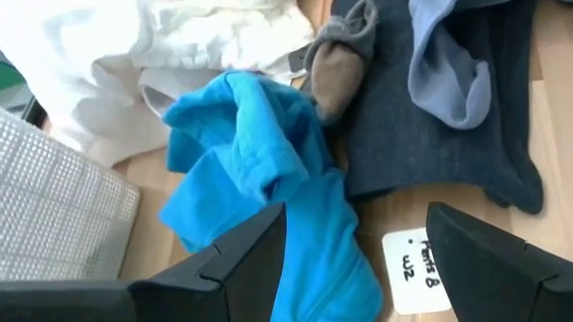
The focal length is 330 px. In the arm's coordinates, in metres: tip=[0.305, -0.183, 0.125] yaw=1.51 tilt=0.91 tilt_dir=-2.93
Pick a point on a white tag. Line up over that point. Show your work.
White tag: at (419, 296)
Spot straight below the gripper: (406, 285)
Gap right in the image ≈ 0.007 m
Gap up in the image ≈ -0.008 m
Image right, in the arm's axes = (cos(yaw), sin(yaw)) = (cos(1.51), sin(1.51)) = (0.061, 0.998)
Image up, in the arm's axes = (-sin(yaw), cos(yaw)) = (-0.998, 0.061)
Move = gap right · image right + gap up · image up = 0.007 · (0.061, 0.998) + (-0.008) · (-0.998, 0.061) = (0.008, 0.006) m
Target = tip + move = (0.305, -0.183) + (0.008, 0.006) = (0.313, -0.177) m
Length of the move = √(0.008² + 0.006²) = 0.010 m
Lined up before moving (within 0.02 m)? 0.010 < 0.02, so yes
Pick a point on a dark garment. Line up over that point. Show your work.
Dark garment: at (408, 151)
Spot straight below the gripper: (406, 285)
Gap right in the image ≈ 0.018 m
Gap up in the image ≈ 0.057 m
Image right, in the arm's axes = (cos(yaw), sin(yaw)) = (cos(1.51), sin(1.51)) = (0.061, 0.998)
Image up, in the arm's axes = (-sin(yaw), cos(yaw)) = (-0.998, 0.061)
Move = gap right · image right + gap up · image up = 0.018 · (0.061, 0.998) + 0.057 · (-0.998, 0.061) = (-0.056, 0.021) m
Target = tip + move = (0.305, -0.183) + (-0.056, 0.021) = (0.249, -0.162) m
Length of the move = √((-0.056)² + 0.021²) = 0.060 m
Lined up before moving (within 0.02 m)? 0.060 ≥ 0.02, so no
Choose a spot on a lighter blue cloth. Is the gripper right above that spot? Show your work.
Lighter blue cloth: at (249, 152)
Spot straight below the gripper: (406, 285)
Gap right in the image ≈ -0.060 m
Gap up in the image ≈ 0.052 m
Image right, in the arm's axes = (cos(yaw), sin(yaw)) = (cos(1.51), sin(1.51)) = (0.061, 0.998)
Image up, in the arm's axes = (-sin(yaw), cos(yaw)) = (-0.998, 0.061)
Move = gap right · image right + gap up · image up = -0.060 · (0.061, 0.998) + 0.052 · (-0.998, 0.061) = (-0.056, -0.057) m
Target = tip + move = (0.305, -0.183) + (-0.056, -0.057) = (0.249, -0.240) m
Length of the move = √((-0.056)² + (-0.057)²) = 0.080 m
Lined up (within 0.02 m)? 0.080 ≥ 0.02, so no
